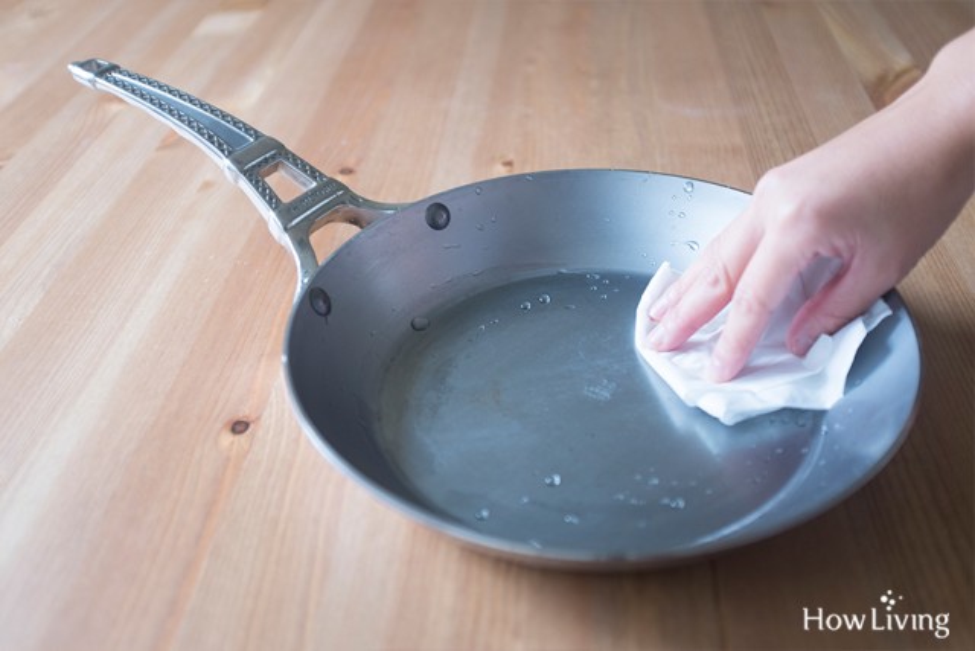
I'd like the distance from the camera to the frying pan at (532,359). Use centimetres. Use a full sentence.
The depth at the frying pan at (532,359) is 64.6cm.
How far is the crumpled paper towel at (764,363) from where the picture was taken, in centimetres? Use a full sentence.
The crumpled paper towel at (764,363) lies at roughly 61.8cm from the camera.
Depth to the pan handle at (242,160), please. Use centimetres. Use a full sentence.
The distance from the camera to the pan handle at (242,160) comes out to 67.7cm.
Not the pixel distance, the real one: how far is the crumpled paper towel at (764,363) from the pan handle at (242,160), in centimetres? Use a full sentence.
Going straight from the crumpled paper towel at (764,363) to the pan handle at (242,160) covers 25.1cm.
